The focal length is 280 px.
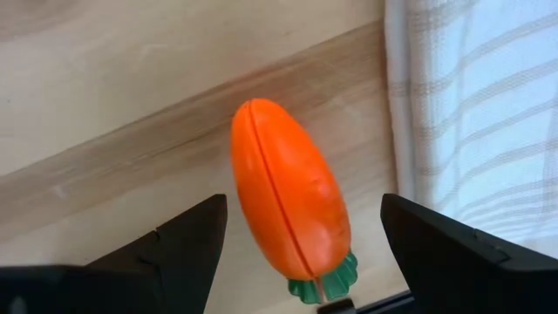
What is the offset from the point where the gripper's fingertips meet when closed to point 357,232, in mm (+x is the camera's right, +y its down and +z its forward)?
(31, 20, 42)

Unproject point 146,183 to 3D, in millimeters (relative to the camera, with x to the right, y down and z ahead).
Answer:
(-53, 9, 112)

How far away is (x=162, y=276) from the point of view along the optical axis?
6.0 cm

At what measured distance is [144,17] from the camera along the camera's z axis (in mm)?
81

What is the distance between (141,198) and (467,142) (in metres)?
0.13

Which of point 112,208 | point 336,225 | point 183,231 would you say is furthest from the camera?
point 112,208

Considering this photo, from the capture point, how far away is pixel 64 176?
0.341 feet

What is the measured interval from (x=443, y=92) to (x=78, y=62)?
116mm

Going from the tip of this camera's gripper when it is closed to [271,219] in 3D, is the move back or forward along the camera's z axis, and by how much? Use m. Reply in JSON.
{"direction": "back", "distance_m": 0.024}

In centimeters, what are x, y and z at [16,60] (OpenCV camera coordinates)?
(-7.7, -2.9, 8.1)

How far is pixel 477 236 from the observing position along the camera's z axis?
0.07 meters

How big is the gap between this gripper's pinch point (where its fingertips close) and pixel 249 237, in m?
0.04

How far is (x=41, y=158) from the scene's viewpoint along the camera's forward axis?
0.10m

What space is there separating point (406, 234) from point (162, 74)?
93 mm

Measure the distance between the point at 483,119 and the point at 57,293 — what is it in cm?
13.3

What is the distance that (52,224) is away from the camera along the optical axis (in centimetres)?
11.5

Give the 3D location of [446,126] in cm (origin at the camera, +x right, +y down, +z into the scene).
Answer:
(6.1, -1.2, 10.3)

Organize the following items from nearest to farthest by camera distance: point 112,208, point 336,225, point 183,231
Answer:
point 183,231
point 336,225
point 112,208

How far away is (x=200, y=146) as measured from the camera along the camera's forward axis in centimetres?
10.7

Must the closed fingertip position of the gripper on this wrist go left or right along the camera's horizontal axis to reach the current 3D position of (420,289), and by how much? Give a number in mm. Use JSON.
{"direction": "right", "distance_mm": 32}

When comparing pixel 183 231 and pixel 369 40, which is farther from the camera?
pixel 369 40

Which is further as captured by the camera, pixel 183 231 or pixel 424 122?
pixel 424 122

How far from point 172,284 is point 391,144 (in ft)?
0.33

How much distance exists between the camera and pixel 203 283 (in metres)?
0.08

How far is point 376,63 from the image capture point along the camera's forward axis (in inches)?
4.00

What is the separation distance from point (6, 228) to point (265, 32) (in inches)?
5.01
